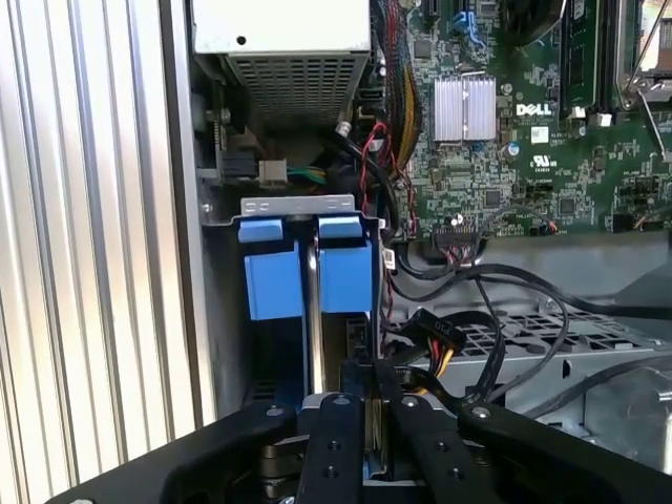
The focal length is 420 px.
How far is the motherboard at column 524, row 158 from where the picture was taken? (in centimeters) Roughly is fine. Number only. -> 30
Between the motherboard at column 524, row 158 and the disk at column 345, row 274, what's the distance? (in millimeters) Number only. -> 207
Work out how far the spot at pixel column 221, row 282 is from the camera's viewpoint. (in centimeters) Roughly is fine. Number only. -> 18
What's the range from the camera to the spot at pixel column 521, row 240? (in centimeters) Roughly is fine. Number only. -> 32
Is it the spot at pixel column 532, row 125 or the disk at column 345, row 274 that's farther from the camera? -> spot at pixel column 532, row 125
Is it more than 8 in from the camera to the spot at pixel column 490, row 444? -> No
